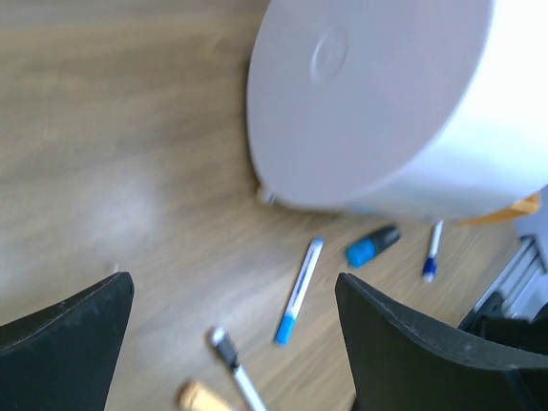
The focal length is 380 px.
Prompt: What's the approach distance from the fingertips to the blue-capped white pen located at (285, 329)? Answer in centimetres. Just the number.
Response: 8.6

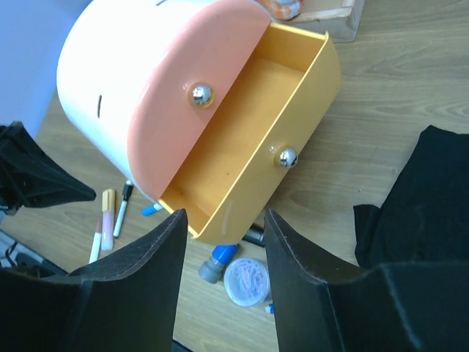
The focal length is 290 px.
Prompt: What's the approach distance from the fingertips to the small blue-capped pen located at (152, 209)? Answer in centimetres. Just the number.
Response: 20.6

